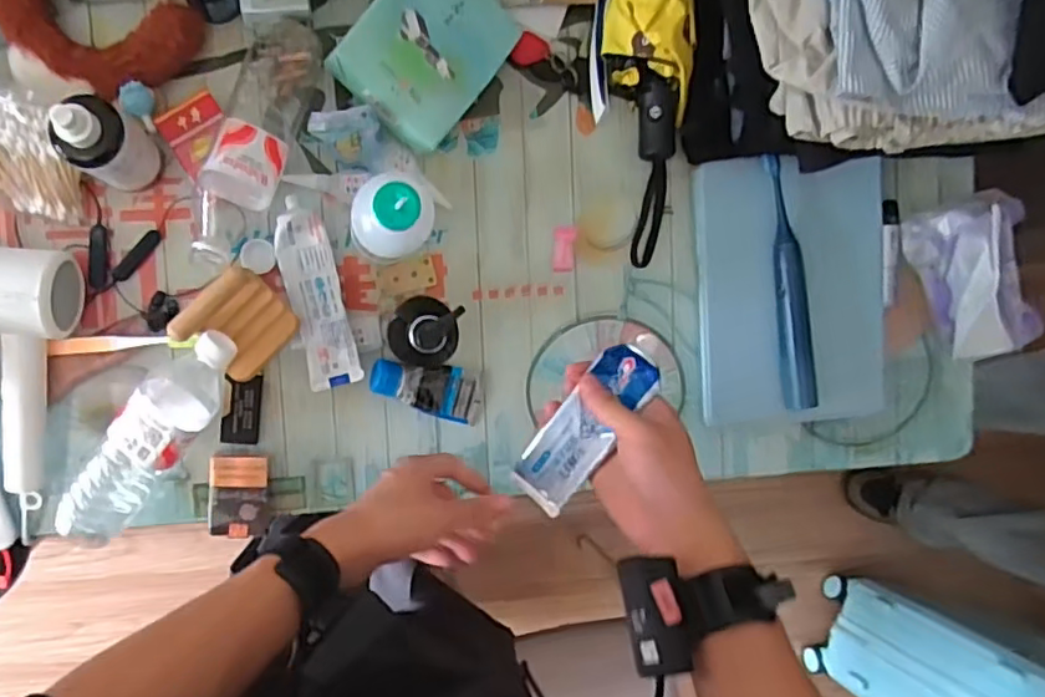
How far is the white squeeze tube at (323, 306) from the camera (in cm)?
68.8
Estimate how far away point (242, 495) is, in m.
0.67
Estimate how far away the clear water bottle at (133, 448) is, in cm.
63.5
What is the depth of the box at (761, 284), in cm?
73.0
